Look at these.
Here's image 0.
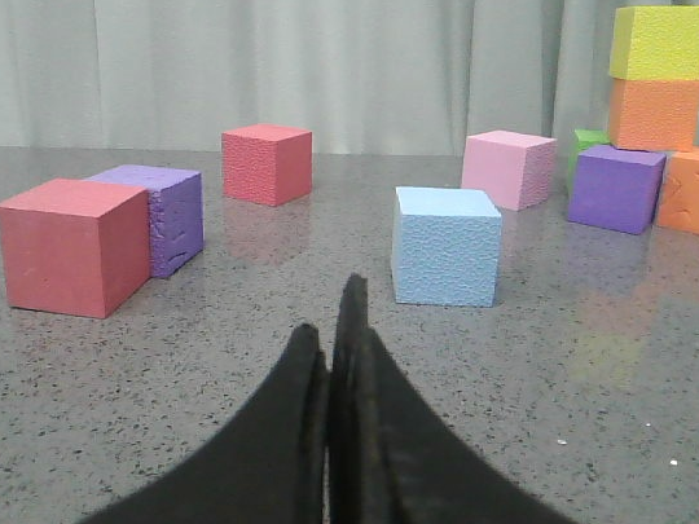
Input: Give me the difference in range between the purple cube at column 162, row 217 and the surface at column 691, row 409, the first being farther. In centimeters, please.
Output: 9.7 cm
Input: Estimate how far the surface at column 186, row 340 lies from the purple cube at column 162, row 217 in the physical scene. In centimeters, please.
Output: 9.6 cm
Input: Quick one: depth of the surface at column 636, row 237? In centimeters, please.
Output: 53.0 cm
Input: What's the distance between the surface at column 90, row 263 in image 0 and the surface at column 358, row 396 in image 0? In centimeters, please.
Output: 29.9 cm
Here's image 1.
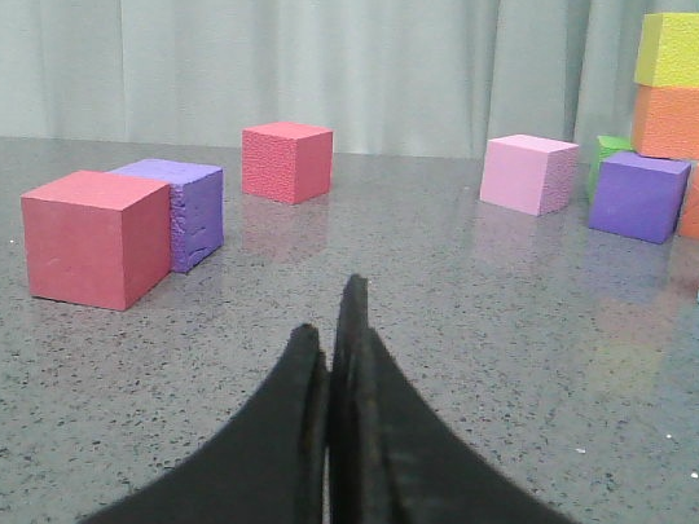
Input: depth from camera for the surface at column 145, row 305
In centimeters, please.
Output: 37.1 cm
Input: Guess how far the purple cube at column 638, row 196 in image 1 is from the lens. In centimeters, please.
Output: 52.7 cm
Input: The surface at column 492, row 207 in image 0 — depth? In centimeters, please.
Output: 38.9 cm
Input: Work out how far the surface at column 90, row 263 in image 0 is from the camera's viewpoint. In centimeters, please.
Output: 34.9 cm
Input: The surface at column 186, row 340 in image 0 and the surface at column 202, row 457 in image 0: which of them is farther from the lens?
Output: the surface at column 186, row 340 in image 0
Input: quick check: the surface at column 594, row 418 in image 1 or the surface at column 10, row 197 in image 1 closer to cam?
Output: the surface at column 594, row 418 in image 1
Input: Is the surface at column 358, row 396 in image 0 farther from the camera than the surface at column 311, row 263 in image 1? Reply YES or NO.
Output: NO
